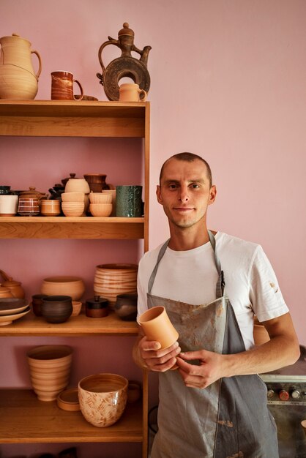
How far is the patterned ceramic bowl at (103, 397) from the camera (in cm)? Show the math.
Opposite edges: (102, 373), (102, 427)
Actual size: about 28.1 cm
Apparent size = 427 - 373 = 54 px
Focal length: about 390 px
Depth = focal length * actual size / apparent size = 390 * 28.1 / 54 = 202.9 cm
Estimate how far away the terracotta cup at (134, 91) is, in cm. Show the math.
Opposite edges: (119, 93), (146, 93)
Actual size: about 14.2 cm
Apparent size = 146 - 119 = 27 px
Depth = focal length * actual size / apparent size = 390 * 14.2 / 27 = 205.1 cm
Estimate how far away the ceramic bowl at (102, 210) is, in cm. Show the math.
Opposite edges: (89, 210), (112, 210)
Actual size: about 12.2 cm
Apparent size = 112 - 89 = 23 px
Depth = focal length * actual size / apparent size = 390 * 12.2 / 23 = 206.9 cm
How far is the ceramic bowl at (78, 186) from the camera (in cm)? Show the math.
Opposite edges: (65, 186), (89, 189)
Actual size: about 13.3 cm
Apparent size = sqrt((89 - 65)^2 + (189 - 186)^2) = 24 px
Depth = focal length * actual size / apparent size = 390 * 13.3 / 24 = 216.1 cm
